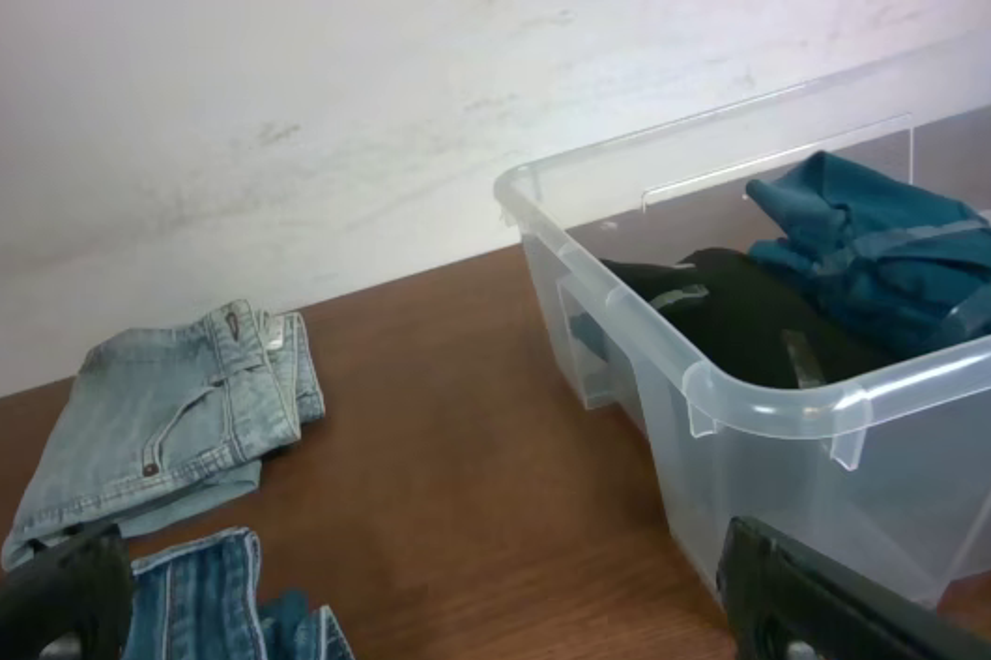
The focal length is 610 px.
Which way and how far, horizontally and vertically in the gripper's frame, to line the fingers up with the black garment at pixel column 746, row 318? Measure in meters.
0.15 m to the right / 0.05 m down.
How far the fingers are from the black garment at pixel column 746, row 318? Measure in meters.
0.26 m.
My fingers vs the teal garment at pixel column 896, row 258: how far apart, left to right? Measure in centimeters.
23 cm to the right.
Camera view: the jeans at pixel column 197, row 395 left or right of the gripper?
Left.
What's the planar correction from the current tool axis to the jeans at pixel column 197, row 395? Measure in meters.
0.18 m to the left / 0.17 m down.
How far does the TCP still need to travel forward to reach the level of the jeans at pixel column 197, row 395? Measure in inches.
13 in.
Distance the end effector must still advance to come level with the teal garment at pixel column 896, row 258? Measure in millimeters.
217 mm.
